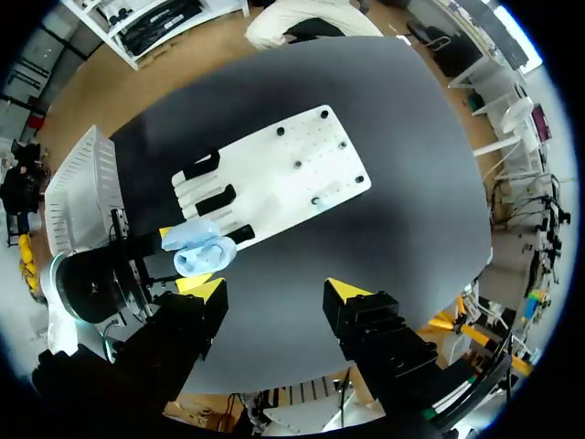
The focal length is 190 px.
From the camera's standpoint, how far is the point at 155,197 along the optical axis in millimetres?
295

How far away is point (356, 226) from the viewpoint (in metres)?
0.29

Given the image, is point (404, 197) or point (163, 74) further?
point (163, 74)

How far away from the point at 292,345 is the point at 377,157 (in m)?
0.37

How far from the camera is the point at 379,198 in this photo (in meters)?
0.29

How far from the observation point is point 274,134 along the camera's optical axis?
289 millimetres

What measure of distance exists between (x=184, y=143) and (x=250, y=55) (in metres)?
0.23

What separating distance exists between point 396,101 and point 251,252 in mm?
401

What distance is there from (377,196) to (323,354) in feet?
1.01

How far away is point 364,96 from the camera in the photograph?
0.967 ft

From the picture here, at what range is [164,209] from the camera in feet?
0.97

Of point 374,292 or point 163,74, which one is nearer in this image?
point 374,292

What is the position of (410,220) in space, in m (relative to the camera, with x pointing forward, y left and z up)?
(0.293, -0.232, -0.014)

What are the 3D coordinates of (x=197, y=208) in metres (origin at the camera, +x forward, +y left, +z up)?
(0.264, 0.122, 0.006)

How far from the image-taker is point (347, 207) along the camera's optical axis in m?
0.29

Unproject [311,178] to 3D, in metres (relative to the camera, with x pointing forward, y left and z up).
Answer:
(0.289, -0.044, 0.052)

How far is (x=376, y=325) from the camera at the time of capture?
0.06m

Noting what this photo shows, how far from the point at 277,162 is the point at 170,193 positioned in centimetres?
19.1

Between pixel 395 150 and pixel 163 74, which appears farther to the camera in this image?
pixel 163 74

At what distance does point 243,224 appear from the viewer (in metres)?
0.29

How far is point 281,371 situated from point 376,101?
562mm
